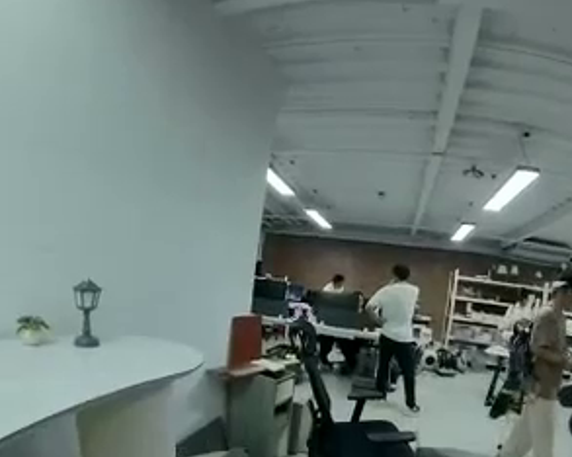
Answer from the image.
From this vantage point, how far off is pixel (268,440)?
5.0 feet.
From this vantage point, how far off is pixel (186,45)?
4.6 feet.
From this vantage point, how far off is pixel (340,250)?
17.3 feet.
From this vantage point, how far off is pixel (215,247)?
5.8 feet.
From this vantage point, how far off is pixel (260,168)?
7.4 feet.
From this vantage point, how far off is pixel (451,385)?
11.8 feet.
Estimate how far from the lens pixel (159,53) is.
4.1 feet.
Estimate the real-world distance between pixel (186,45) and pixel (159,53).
0.7 feet.
